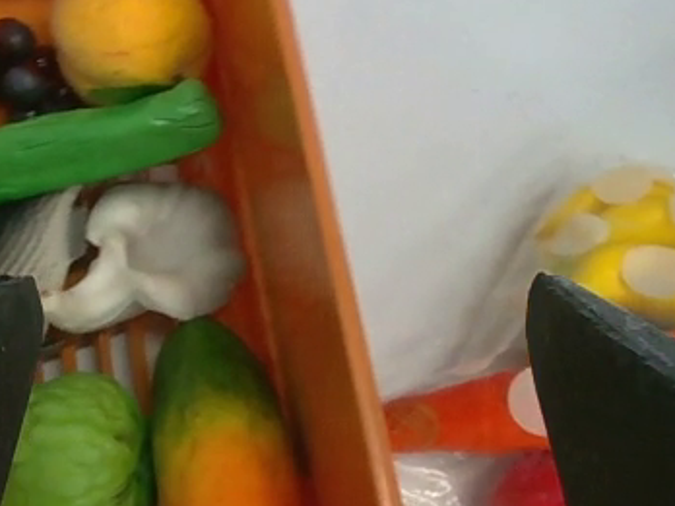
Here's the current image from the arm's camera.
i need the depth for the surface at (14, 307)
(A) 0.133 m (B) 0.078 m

A

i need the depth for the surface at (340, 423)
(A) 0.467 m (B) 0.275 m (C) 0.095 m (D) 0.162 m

B

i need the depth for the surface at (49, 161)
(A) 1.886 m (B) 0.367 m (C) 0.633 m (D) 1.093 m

B

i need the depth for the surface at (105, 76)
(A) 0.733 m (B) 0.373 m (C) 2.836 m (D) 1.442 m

B

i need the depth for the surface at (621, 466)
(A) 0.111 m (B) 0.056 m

A

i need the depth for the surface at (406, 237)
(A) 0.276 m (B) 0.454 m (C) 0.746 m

B

